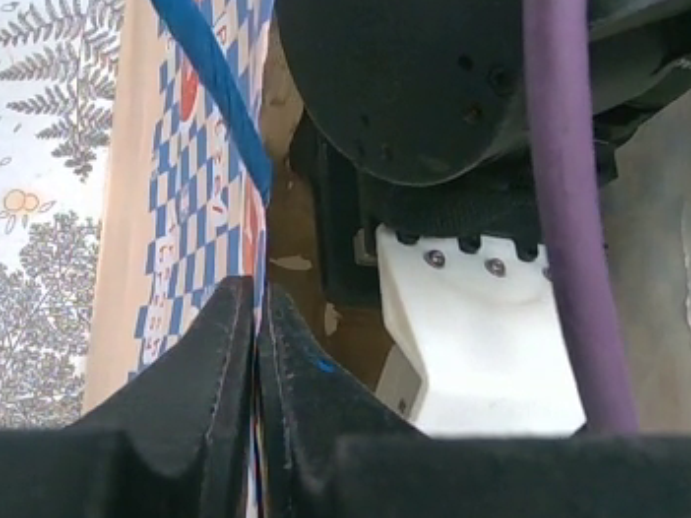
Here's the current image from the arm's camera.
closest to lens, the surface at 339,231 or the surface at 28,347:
surface at 339,231
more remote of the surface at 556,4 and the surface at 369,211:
surface at 369,211
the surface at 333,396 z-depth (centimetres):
9.0
